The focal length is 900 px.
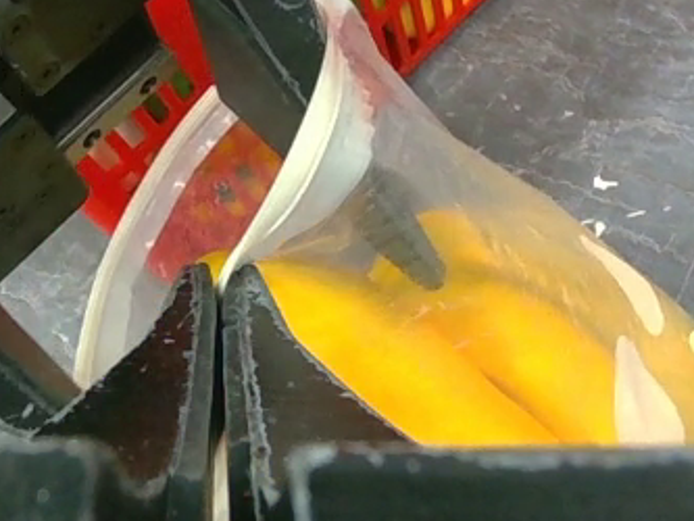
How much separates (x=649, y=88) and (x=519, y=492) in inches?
18.07

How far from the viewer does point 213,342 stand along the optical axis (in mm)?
110

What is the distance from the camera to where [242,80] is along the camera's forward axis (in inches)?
7.63

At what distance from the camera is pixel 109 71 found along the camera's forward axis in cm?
21.0

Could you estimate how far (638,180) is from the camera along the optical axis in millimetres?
438

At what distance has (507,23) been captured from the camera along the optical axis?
0.510 metres

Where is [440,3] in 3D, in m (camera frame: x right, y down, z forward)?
(0.048, -0.136, 0.475)

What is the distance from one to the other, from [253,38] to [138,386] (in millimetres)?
98

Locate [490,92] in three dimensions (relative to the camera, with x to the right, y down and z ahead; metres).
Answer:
(0.075, -0.090, 0.488)

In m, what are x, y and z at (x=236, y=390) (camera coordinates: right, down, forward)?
(-0.012, 0.013, 0.094)

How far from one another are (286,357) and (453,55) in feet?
1.412

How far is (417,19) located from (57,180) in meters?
0.302

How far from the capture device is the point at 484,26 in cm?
51.3

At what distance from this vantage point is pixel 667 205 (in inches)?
16.82

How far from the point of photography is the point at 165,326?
113mm

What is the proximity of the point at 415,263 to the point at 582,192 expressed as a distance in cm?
25.4

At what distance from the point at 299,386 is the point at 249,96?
4.58 inches

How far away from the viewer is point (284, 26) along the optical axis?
0.173 m
